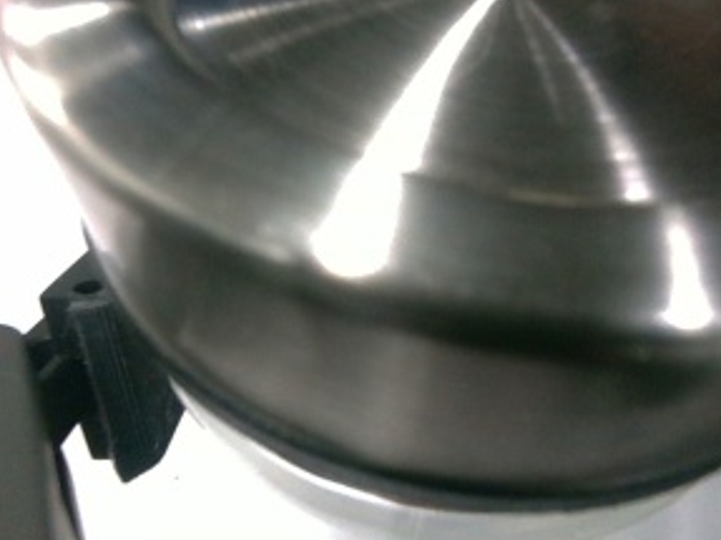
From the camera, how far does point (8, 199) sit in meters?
0.244

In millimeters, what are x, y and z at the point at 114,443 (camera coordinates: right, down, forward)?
(-37, 27, 86)

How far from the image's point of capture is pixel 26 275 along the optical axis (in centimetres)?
22.8

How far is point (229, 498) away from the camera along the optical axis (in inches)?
7.36

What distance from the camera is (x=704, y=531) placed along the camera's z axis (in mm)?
172

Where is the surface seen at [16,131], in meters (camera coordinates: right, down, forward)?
(-0.156, -0.063, 0.258)

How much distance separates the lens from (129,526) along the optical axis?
0.186 metres

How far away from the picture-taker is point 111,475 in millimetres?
193

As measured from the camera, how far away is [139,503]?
18.8cm

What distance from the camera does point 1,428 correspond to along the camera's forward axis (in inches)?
2.54

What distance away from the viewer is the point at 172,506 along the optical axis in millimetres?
187

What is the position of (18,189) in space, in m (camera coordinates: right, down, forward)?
(-0.147, -0.035, 0.245)
